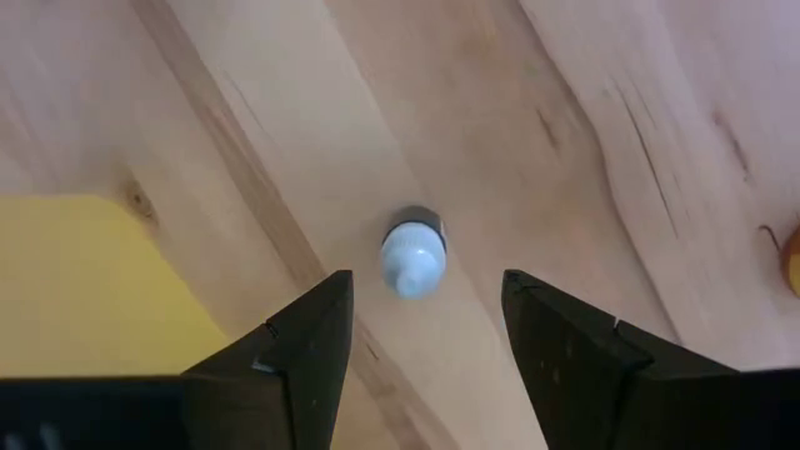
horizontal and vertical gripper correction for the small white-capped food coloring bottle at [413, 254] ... 0.3 in to the left, 0.6 in up
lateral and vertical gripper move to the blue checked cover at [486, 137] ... not visible
